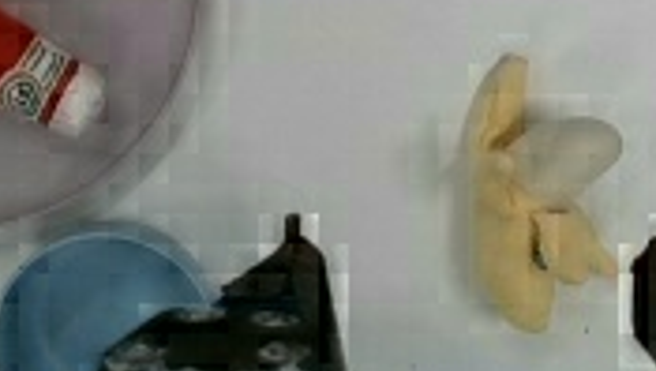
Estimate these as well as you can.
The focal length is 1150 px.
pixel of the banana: (526, 189)
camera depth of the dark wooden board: No dark wooden board in this image
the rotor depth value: Not visible
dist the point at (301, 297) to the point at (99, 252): 0.423 meters
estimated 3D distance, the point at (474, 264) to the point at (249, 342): 0.462 meters
